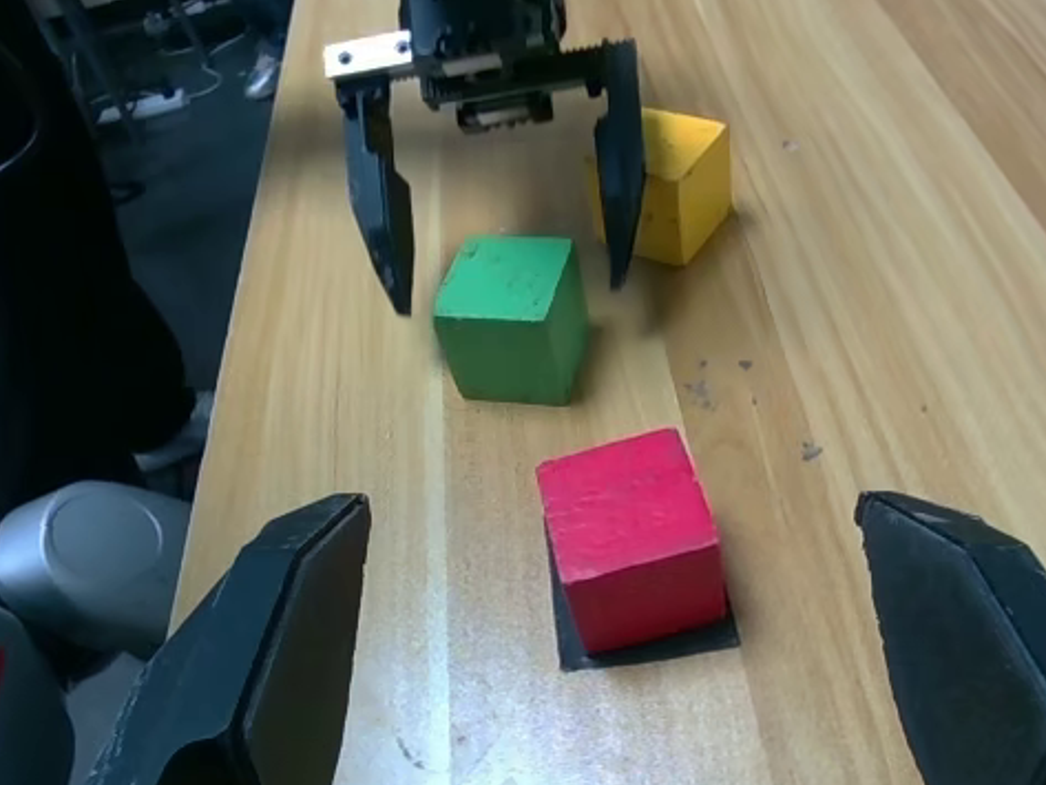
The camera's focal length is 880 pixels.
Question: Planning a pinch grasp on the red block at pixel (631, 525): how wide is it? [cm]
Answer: 4.1cm

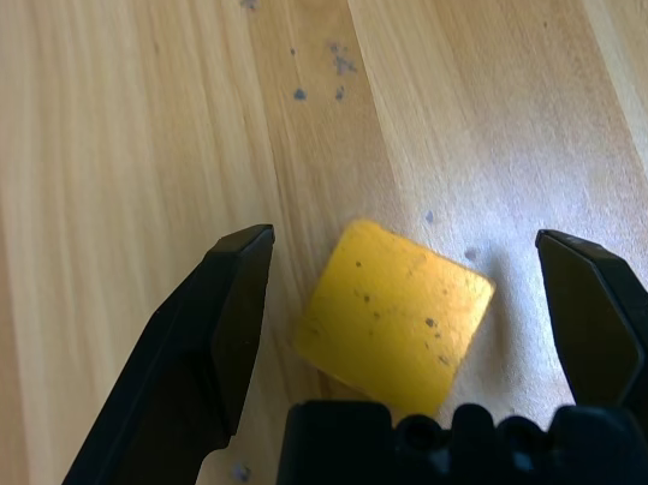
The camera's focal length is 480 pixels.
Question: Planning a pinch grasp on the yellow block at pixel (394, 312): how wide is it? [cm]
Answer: 3.9cm

